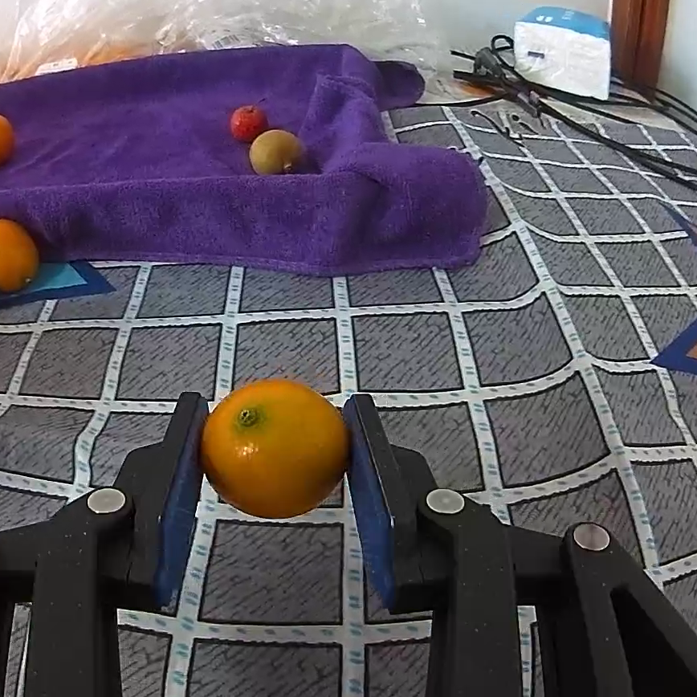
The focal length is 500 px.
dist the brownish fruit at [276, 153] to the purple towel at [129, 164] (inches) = 4
